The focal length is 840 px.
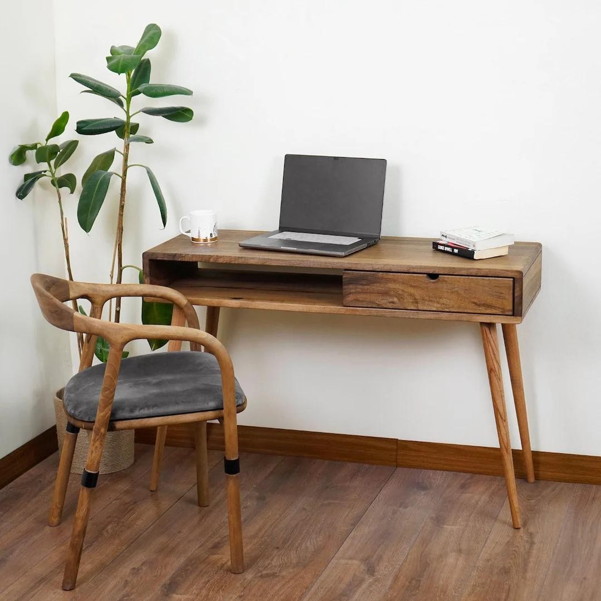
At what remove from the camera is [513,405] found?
2.66m

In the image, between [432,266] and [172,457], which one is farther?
[172,457]

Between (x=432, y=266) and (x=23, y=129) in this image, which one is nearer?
(x=432, y=266)

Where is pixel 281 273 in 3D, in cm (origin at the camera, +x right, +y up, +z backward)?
(-6, 9, -269)

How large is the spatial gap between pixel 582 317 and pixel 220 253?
3.62 ft

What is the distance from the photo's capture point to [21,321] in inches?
108

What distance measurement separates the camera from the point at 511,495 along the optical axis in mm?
2328

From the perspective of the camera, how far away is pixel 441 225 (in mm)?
2582

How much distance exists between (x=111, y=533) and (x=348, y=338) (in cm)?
96

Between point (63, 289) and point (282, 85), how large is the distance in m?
0.94

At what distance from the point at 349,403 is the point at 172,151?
103 centimetres

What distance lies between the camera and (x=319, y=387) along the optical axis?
2.82 meters

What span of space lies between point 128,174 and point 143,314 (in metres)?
0.51

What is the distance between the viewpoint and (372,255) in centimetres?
233

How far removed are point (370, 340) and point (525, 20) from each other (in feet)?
3.53

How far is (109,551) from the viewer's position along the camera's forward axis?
225cm

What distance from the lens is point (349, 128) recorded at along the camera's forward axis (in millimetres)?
2600

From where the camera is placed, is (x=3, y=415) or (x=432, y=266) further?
(x=3, y=415)

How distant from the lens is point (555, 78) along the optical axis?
2.40 m

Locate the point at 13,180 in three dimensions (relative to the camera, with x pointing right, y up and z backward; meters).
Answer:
(-0.91, 0.38, -2.65)

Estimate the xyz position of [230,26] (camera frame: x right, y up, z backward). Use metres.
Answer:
(-0.22, 0.86, -2.64)
